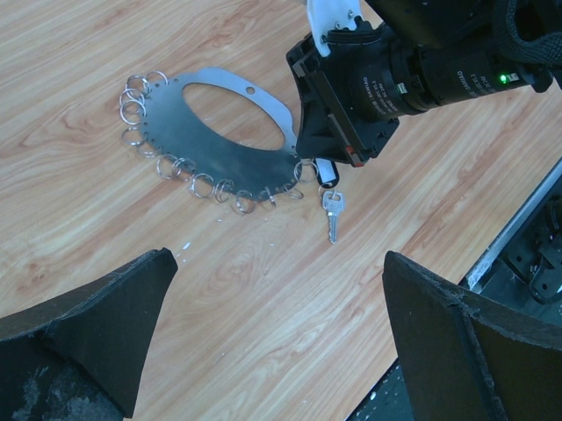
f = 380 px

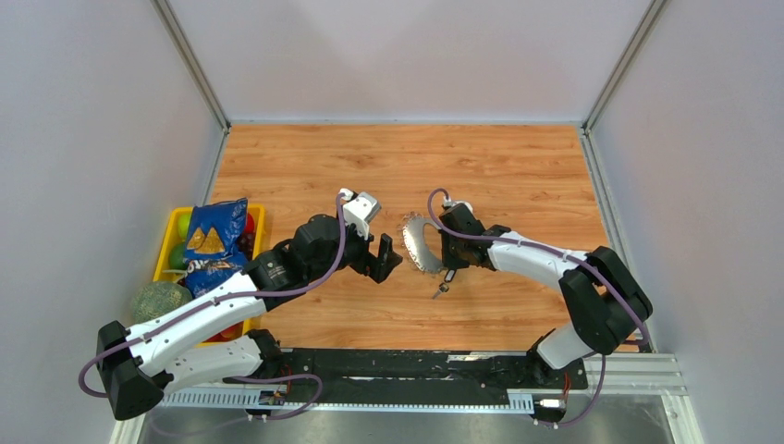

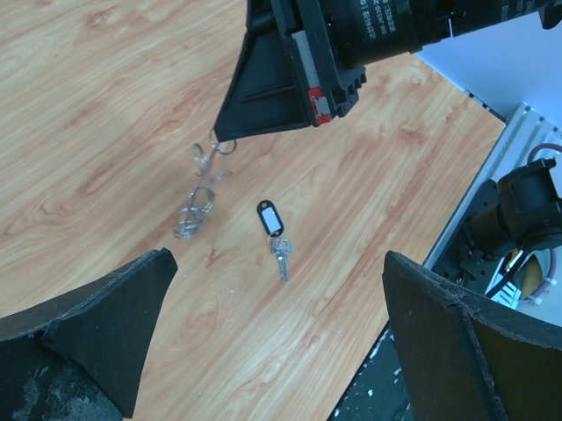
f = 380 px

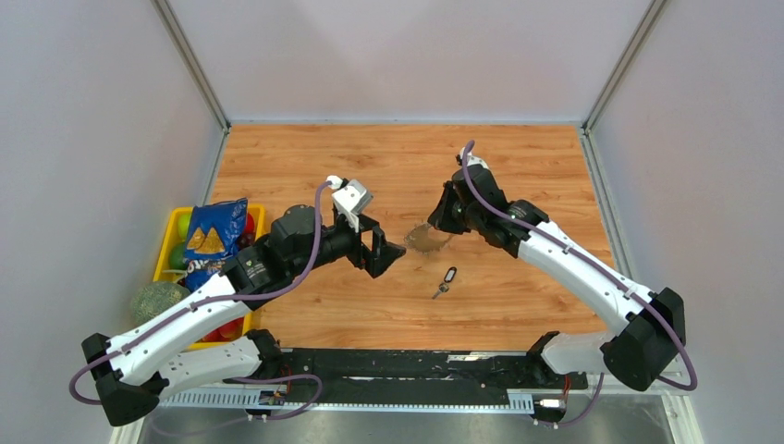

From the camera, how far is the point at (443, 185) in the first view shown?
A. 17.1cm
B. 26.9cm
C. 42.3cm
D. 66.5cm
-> C
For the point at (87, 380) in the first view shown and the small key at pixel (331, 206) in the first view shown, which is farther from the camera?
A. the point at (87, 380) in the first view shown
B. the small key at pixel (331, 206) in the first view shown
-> B
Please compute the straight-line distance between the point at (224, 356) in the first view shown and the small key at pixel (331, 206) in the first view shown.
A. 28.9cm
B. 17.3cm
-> B
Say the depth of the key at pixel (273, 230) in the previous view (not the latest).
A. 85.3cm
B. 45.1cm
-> B
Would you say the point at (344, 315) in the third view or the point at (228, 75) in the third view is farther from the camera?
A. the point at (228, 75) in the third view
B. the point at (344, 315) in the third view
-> A
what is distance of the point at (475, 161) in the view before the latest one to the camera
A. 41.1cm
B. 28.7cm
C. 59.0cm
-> C
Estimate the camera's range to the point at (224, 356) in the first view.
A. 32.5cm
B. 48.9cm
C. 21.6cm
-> A
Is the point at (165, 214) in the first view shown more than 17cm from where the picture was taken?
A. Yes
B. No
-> A
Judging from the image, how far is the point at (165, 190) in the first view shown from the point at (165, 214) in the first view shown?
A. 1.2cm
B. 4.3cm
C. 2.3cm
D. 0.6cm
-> C
